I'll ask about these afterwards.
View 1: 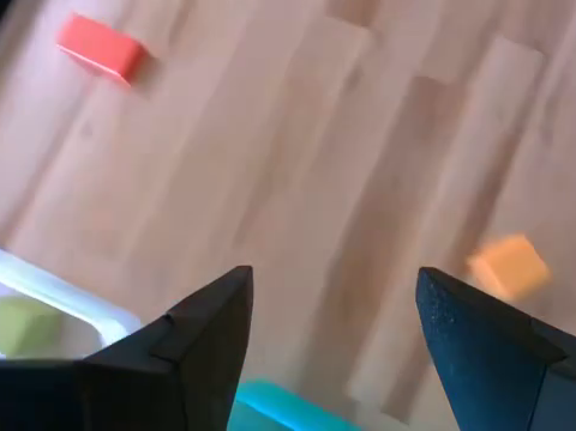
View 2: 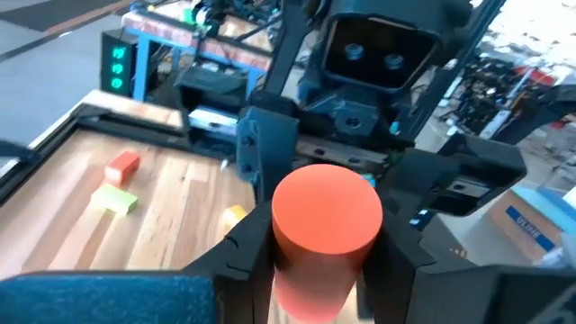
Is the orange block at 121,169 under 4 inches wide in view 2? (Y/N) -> Y
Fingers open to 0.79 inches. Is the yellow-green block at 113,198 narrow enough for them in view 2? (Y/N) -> N
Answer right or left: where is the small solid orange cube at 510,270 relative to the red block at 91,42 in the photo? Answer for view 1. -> right
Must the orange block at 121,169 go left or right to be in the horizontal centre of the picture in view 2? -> right
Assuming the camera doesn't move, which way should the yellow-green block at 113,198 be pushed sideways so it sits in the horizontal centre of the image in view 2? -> right
